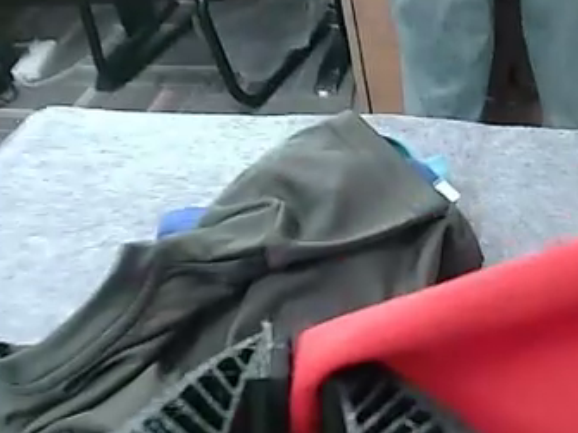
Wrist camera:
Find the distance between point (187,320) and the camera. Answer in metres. 0.416 m
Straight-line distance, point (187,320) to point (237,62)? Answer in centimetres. 164.6 cm
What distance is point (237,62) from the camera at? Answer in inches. 78.7 in
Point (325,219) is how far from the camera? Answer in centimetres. 40.5 cm
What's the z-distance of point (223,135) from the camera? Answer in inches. 22.7 in
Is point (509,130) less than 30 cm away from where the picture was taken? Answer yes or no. no
